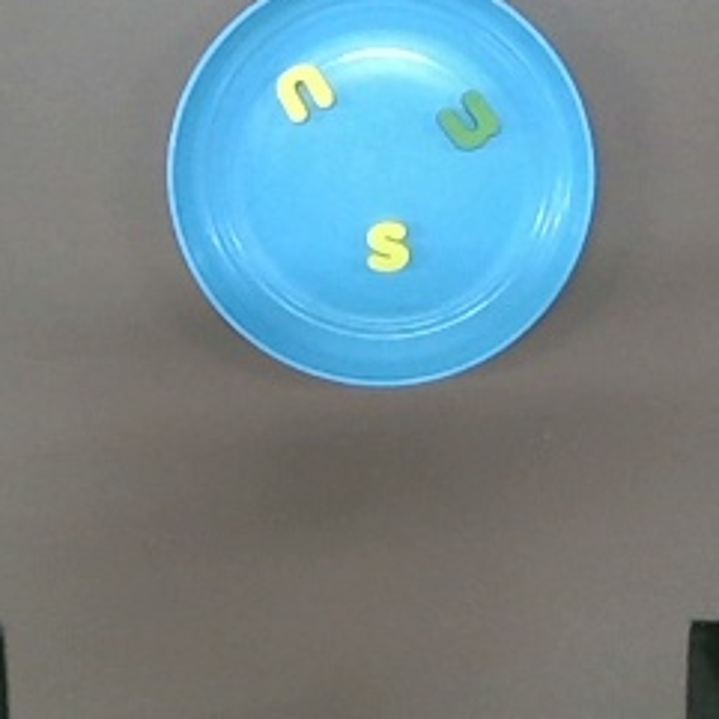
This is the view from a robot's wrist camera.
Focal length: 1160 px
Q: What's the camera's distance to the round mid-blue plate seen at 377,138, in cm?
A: 55.0 centimeters.
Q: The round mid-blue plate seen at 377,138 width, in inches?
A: 7.7 inches.
